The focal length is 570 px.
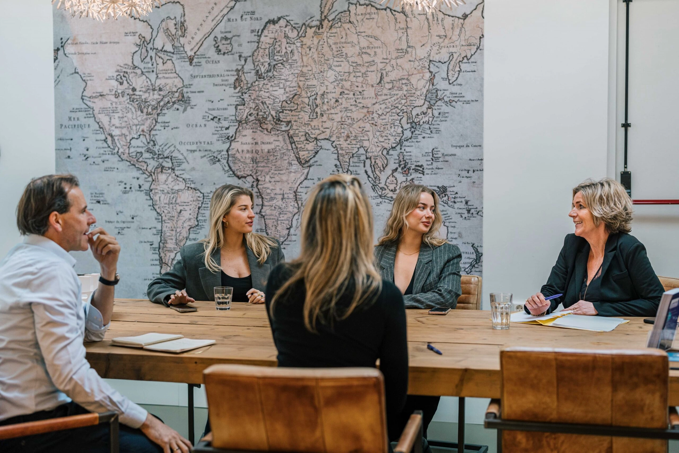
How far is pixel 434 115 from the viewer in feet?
12.3

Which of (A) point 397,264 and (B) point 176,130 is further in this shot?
(B) point 176,130

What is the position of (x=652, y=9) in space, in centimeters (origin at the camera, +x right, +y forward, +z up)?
(193, 349, 134)

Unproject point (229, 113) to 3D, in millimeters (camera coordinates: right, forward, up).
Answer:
(-773, 3992, 792)

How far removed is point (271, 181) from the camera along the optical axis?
395cm

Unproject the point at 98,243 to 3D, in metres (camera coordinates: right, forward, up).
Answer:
(-0.94, 2.22, -0.07)

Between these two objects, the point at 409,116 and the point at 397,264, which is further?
the point at 409,116

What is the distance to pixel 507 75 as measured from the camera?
11.9ft

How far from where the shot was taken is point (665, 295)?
70.3 inches

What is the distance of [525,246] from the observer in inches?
144

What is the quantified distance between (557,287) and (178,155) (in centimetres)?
266

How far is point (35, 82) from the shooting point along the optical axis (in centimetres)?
421

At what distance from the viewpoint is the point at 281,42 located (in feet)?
12.8

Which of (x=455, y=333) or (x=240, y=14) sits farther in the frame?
(x=240, y=14)

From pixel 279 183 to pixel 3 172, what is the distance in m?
2.14

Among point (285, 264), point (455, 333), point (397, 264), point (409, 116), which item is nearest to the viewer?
point (285, 264)

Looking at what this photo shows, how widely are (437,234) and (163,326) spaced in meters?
1.89

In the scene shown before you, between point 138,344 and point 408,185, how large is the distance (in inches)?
73.0

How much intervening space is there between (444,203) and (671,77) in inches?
62.0

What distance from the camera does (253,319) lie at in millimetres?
2549

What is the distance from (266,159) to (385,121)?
0.86m

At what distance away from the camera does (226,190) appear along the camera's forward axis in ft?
11.3

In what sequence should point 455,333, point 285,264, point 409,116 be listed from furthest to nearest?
point 409,116 > point 455,333 > point 285,264
